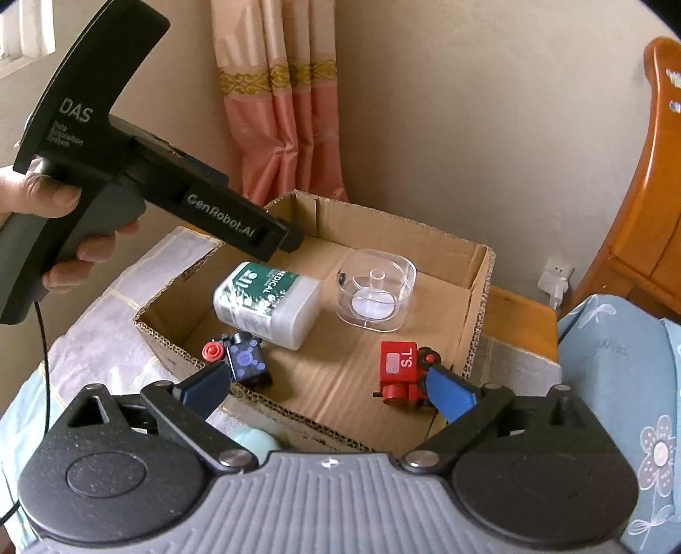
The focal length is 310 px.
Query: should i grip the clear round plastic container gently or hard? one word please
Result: gently
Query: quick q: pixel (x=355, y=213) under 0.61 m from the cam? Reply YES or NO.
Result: YES.
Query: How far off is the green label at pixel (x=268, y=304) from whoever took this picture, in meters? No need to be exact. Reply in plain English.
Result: Along the camera's viewing axis, the green label at pixel (x=268, y=304) is 0.27 m out.
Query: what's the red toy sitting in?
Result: an open cardboard box
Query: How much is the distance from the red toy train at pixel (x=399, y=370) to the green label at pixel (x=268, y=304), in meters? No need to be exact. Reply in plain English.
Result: The estimated distance from the green label at pixel (x=268, y=304) to the red toy train at pixel (x=399, y=370) is 0.12 m.
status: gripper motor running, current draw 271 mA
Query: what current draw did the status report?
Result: the status reported a current draw of 271 mA.
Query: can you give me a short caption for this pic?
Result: gripper reaching toward a box of small items
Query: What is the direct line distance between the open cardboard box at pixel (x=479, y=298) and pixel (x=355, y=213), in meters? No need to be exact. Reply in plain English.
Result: The open cardboard box at pixel (x=479, y=298) and pixel (x=355, y=213) sit about 0.17 m from each other.
